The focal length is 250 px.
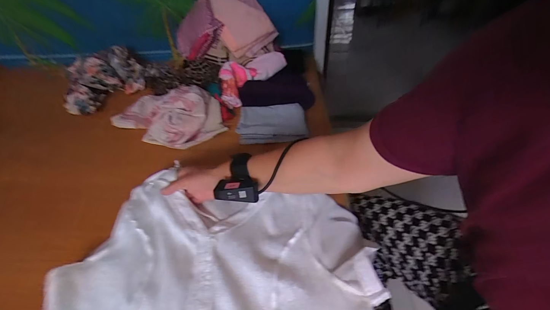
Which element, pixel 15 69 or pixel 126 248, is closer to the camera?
pixel 126 248

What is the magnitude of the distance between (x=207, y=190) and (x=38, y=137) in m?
0.626

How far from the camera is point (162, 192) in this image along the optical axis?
45.7cm

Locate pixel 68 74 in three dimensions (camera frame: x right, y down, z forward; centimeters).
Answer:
(-75.5, -29.2, 91.8)

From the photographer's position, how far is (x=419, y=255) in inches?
18.48

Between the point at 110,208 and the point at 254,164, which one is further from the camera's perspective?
the point at 110,208

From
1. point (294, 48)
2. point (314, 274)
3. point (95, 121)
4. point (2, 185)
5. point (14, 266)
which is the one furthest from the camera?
point (294, 48)

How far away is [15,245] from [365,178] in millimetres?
653

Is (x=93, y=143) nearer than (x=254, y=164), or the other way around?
(x=254, y=164)

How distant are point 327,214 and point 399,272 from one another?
0.609 feet

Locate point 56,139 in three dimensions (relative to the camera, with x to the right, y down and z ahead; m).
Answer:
(-0.609, -0.044, 0.700)

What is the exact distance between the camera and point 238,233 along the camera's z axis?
1.524 ft

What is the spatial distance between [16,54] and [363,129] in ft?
4.812

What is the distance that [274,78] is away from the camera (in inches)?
31.07

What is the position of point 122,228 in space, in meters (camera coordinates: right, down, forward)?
(-0.278, 0.135, 0.460)

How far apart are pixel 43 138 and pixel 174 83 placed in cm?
40.0

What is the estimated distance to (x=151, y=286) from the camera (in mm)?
403

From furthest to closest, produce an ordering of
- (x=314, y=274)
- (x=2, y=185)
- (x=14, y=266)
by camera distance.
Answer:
(x=2, y=185) → (x=14, y=266) → (x=314, y=274)

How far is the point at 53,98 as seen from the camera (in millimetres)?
864

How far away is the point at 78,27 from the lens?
94.0 centimetres

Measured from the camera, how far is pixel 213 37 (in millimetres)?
761

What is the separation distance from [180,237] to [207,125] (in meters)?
0.343

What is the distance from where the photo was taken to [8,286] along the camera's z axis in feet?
1.436
